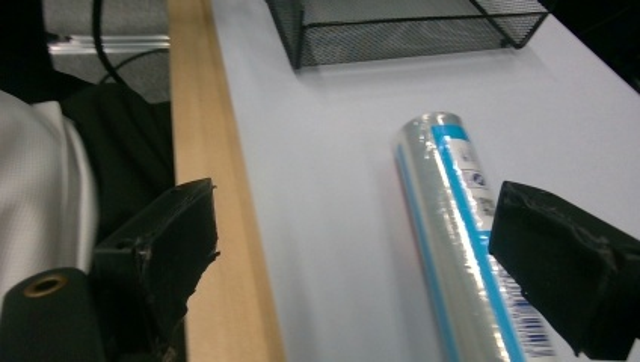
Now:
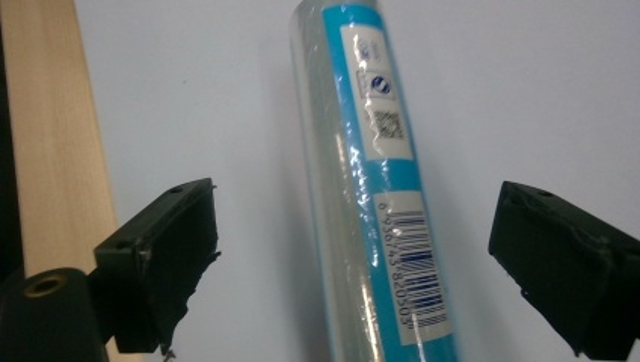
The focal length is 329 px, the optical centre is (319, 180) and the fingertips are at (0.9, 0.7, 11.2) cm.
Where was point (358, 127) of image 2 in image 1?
[466, 208]
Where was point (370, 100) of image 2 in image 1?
[473, 189]
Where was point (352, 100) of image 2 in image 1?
[459, 189]
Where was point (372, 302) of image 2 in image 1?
[497, 334]
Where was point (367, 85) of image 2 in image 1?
[470, 179]
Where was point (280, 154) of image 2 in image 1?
[385, 225]
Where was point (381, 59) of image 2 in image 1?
[475, 162]
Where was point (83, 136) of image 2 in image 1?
[229, 202]
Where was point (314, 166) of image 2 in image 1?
[428, 235]
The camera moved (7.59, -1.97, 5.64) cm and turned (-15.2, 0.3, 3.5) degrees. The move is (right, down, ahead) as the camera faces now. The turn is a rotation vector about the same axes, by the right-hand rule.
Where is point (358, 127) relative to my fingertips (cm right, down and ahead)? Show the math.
Match in image 1: (466, 208)
Lens distortion: small
Corrected for the turn = (466, 208) rotated by (15.2, -0.3, -3.5) degrees = (465, 111)
Shift in x = 465 - 358 = 107 px
Pixels from centre = 465 - 319 = 146 px
Depth = (focal length * move right - pixels from centre * move ahead) / shift = (329 * 7.59 - 146 * 5.64) / 107 = (2497.11 - 823.44) / 107 = 1673.67 / 107 = 15.6 cm
Right of the camera = (x - centre x) * depth / focal length = (358 - 319) * 15.6 / 329 = 1.8 cm
Down from the camera = (y - centre y) * depth / focal length = (127 - 180) * 15.6 / 329 = -2.5 cm
Offset = (right, down, depth) - fingertips = (1.8, -2.5, 15.6) - (0.9, 0.7, 11.2) = (0.9, -3.2, 4.4) cm
Between the fingers? no
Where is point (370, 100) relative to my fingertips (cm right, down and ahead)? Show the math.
Match in image 1: (473, 189)
Lens distortion: small
Corrected for the turn = (473, 189) rotated by (15.2, -0.3, -3.5) degrees = (473, 91)
Shift in x = 473 - 370 = 103 px
Pixels from centre = 473 - 319 = 154 px
Depth = (focal length * move right - pixels from centre * move ahead) / shift = (329 * 7.59 - 154 * 5.64) / 103 = (2497.11 - 868.56) / 103 = 1628.55 / 103 = 15.8 cm
Right of the camera = (x - centre x) * depth / focal length = (370 - 319) * 15.8 / 329 = 2.4 cm
Down from the camera = (y - centre y) * depth / focal length = (100 - 180) * 15.8 / 329 = -3.8 cm
Offset = (right, down, depth) - fingertips = (2.4, -3.8, 15.8) - (0.9, 0.7, 11.2) = (1.5, -4.5, 4.6) cm
Between the fingers? no
